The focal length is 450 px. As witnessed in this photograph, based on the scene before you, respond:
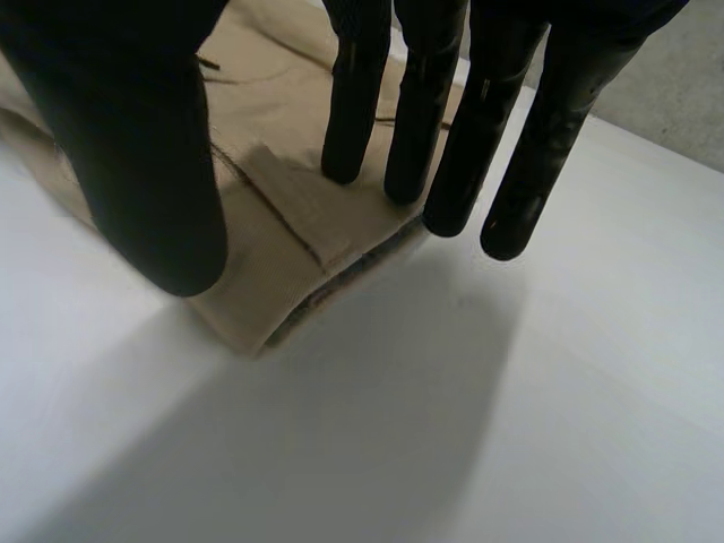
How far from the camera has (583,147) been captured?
20.06 inches

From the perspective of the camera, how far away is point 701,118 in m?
0.544

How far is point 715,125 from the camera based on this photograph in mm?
541

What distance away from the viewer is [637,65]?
1.811 feet

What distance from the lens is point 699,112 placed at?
54.3 cm
